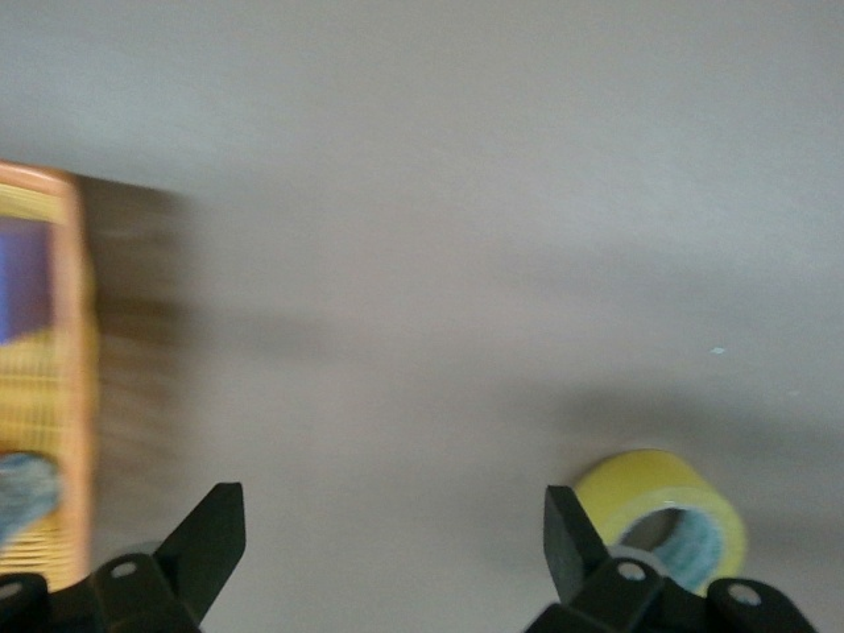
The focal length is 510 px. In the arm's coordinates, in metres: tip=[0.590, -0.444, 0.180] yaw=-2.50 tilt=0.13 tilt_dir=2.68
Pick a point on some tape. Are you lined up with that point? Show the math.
Tape: pixel (637, 484)
Going straight down, the gripper lands at: (394, 356)
Gap right in the image ≈ 0.159 m
Gap up in the image ≈ -0.084 m
Image right, in the arm's axes = (cos(yaw), sin(yaw)) = (cos(-2.50), sin(-2.50)) = (-0.801, -0.598)
Image up, in the arm's axes = (-sin(yaw), cos(yaw)) = (0.598, -0.801)
Move = gap right * image right + gap up * image up = 0.159 * (-0.801, -0.598) + (-0.084) * (0.598, -0.801) = (-0.178, -0.028) m
New position = tip + move = (0.590, -0.444) + (-0.178, -0.028) = (0.412, -0.472) m
Length of the move = sqrt((-0.178)^2 + (-0.028)^2) = 0.180 m
Lined up (within 0.02 m)? 0.180 >= 0.02, so no
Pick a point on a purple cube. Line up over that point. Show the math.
Purple cube: pixel (24, 238)
Going straight down, the gripper lands at: (394, 356)
Gap right in the image ≈ -0.196 m
Gap up in the image ≈ 0.087 m
Image right, in the arm's axes = (cos(yaw), sin(yaw)) = (cos(-2.50), sin(-2.50)) = (-0.801, -0.598)
Image up, in the arm's axes = (-sin(yaw), cos(yaw)) = (0.598, -0.801)
Move = gap right * image right + gap up * image up = -0.196 * (-0.801, -0.598) + 0.087 * (0.598, -0.801) = (0.209, 0.048) m
New position = tip + move = (0.590, -0.444) + (0.209, 0.048) = (0.799, -0.396) m
Length of the move = sqrt(0.209^2 + 0.048^2) = 0.214 m
Lined up before the move (within 0.02 m)? 0.214 >= 0.02, so no
